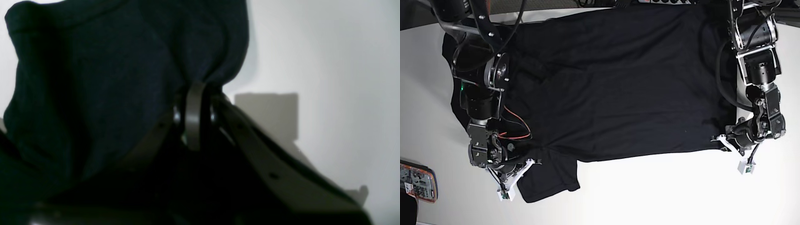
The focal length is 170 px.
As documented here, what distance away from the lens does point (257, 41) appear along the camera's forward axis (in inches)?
4.26

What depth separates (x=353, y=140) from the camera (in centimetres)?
10.3

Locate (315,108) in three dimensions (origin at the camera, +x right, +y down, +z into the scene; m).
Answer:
(0.070, -0.003, 0.105)

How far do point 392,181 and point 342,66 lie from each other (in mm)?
76

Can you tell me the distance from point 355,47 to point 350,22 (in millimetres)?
15

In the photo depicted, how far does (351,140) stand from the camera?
0.103 m

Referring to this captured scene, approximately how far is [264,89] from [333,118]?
4.5 cm

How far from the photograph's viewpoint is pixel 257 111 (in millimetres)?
109

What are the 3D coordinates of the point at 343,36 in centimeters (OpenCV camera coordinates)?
(8.7, -4.7, 10.4)

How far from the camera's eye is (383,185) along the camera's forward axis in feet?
0.332

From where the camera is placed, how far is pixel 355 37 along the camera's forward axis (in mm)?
103

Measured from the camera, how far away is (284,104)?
0.107m

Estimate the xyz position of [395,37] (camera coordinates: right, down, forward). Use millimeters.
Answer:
(118, -46, 101)

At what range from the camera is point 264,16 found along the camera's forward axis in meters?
0.108

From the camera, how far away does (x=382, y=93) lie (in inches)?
4.00

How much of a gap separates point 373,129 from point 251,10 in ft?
0.344

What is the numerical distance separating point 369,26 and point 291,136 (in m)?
0.082

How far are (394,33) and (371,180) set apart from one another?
0.091 meters
